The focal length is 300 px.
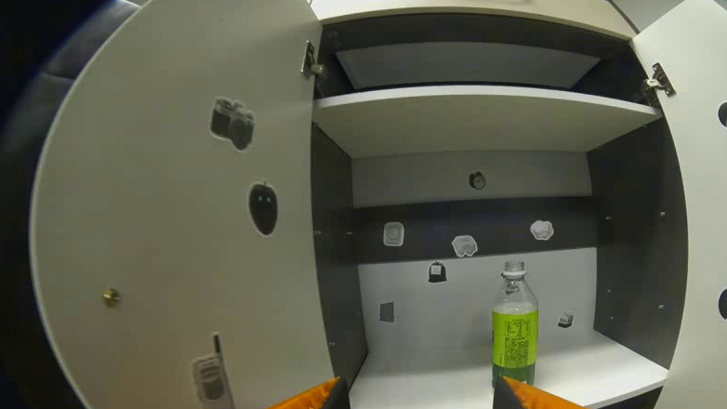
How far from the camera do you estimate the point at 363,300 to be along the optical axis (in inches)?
20.66

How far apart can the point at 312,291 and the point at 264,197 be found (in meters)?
0.121

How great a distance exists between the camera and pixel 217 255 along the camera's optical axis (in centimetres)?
15.3

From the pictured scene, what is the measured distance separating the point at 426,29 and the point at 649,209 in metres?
0.453

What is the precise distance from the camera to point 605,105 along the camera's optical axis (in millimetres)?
270

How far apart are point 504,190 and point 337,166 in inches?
12.02

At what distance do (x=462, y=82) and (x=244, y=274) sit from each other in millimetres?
578

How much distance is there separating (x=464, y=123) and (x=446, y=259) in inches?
10.75

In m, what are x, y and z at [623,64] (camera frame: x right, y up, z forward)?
(0.390, 0.295, 0.293)

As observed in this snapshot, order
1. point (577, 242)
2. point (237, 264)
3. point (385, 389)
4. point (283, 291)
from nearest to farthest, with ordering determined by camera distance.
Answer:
point (237, 264), point (283, 291), point (385, 389), point (577, 242)

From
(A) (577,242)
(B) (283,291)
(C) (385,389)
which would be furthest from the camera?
(A) (577,242)

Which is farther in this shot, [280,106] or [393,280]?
[393,280]

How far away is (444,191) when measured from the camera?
53.0 cm

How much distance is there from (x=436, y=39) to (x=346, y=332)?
0.525m

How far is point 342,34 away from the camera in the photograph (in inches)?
14.78

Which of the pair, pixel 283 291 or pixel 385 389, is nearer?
pixel 283 291

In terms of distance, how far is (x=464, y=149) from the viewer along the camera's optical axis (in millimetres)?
522

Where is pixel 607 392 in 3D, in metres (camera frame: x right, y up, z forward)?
(0.313, -0.271, 0.211)

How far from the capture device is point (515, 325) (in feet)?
0.923

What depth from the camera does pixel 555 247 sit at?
0.473 m

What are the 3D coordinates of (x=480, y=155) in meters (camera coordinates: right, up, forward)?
(0.216, 0.112, 0.530)

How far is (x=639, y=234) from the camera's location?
0.319 metres
